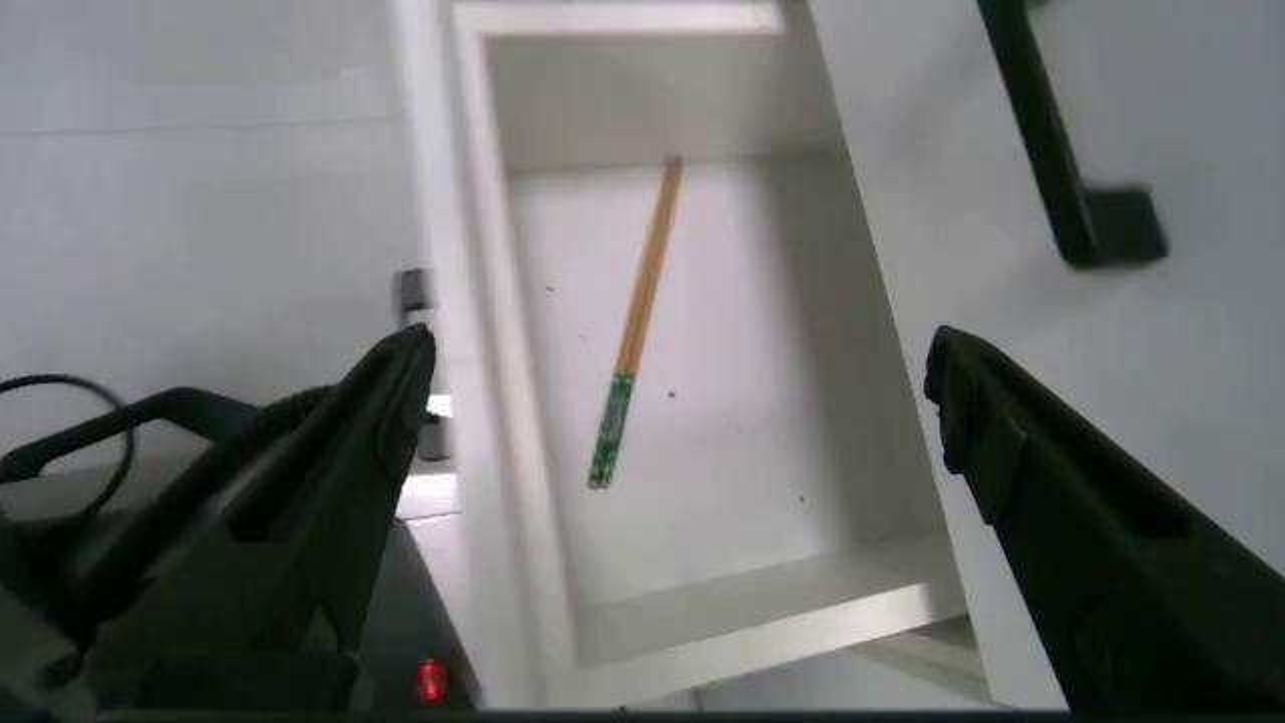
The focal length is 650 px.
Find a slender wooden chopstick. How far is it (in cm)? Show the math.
Pixel: (663, 219)
Edges: (597, 487), (676, 158)
Span in pixels = √((676 - 597)² + (487 - 158)²) = 338 px
Physical span ≈ 22.5 cm
Distance = focal length × physical span / span in pixels = 650 × 22.5 / 338 = 43.3 cm
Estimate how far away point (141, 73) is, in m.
0.754
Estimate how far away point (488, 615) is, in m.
0.233
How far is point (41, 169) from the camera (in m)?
0.725
